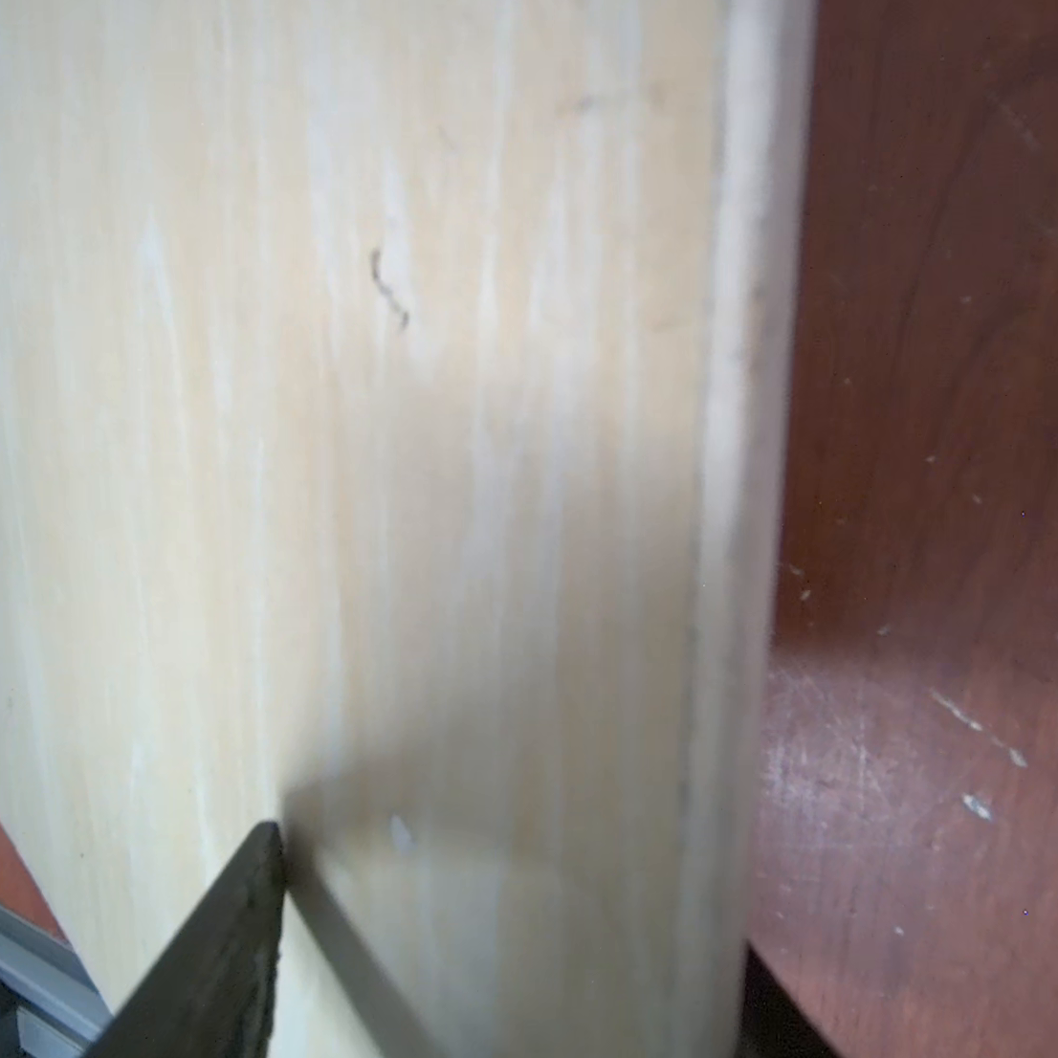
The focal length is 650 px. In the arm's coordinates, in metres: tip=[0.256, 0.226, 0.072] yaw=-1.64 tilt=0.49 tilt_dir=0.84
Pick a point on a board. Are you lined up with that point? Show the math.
Board: pixel (349, 209)
Where the gripper would land: (466, 859)
Gap right in the image ~ -0.004 m
Gap up in the image ~ 0.080 m
Image right, in the arm's axes = (cos(yaw), sin(yaw)) = (cos(-1.64), sin(-1.64)) = (-0.069, -0.998)
Image up, in the arm's axes = (-sin(yaw), cos(yaw)) = (0.998, -0.069)
Move = gap right * image right + gap up * image up = -0.004 * (-0.069, -0.998) + 0.080 * (0.998, -0.069) = (0.080, -0.002) m
Target = tip + move = (0.256, 0.226) + (0.080, -0.002) = (0.336, 0.224) m
Distance to move = sqrt(0.080**2 + (-0.002)**2) = 0.080 m
Lined up (within 0.02 m)? 0.080 >= 0.02, so no
